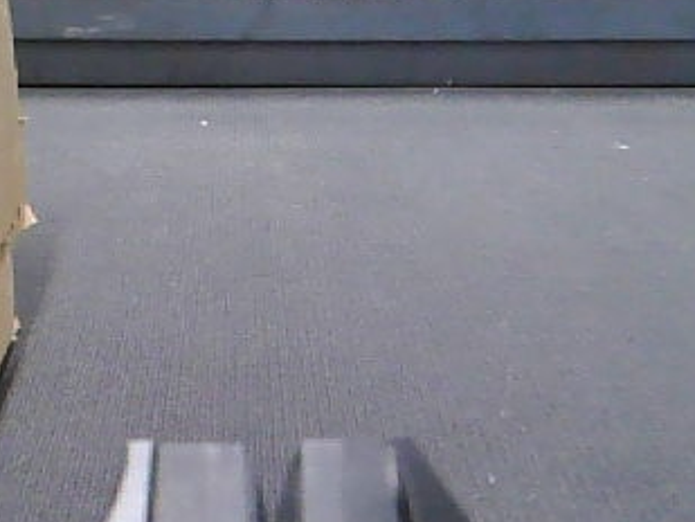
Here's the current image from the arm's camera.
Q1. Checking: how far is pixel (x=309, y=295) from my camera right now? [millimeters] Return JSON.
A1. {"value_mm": 556}

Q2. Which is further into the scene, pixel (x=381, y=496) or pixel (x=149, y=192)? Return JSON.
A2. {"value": "pixel (x=149, y=192)"}

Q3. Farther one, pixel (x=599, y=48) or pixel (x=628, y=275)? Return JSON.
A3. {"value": "pixel (x=599, y=48)"}

